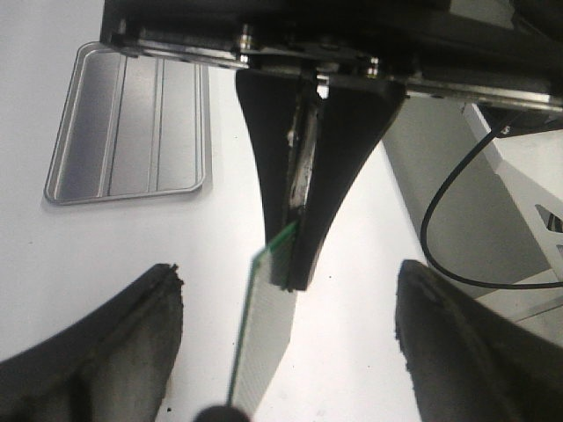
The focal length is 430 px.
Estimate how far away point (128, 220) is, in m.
0.389
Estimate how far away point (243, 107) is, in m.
0.131
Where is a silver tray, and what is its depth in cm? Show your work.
Location: (135, 120)
Opposite edges: (61, 120), (203, 151)
Size in pixels = √((203 − 61)² + (151 − 120)²) = 145 px
True size ≈ 15.3 cm
Depth = focal length × true size / size in pixels = 430 × 15.3 / 145 = 45.4 cm
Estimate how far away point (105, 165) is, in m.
0.423
